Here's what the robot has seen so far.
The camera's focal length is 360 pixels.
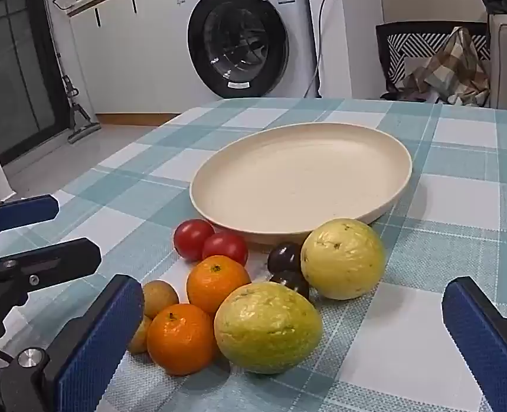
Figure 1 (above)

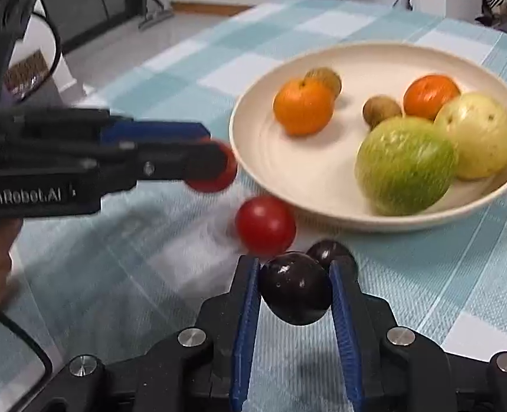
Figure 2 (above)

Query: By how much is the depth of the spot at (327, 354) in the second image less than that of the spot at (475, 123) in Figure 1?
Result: 0.233 metres.
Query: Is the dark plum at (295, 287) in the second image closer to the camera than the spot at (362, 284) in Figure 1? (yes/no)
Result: Yes.
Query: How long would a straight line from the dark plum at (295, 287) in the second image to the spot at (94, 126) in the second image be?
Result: ~0.146 metres.
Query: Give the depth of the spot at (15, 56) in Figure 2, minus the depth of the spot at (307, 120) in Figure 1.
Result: 0.750 metres.
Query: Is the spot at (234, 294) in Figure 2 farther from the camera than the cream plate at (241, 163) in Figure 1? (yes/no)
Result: No.
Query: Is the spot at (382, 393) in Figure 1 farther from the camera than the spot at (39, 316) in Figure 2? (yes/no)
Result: No.
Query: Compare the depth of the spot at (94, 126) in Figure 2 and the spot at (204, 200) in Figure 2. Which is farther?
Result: The spot at (204, 200) in Figure 2.
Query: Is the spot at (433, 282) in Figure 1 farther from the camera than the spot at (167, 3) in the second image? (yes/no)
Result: No.
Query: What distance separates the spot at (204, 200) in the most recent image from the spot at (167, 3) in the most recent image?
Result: ~2.449 metres.
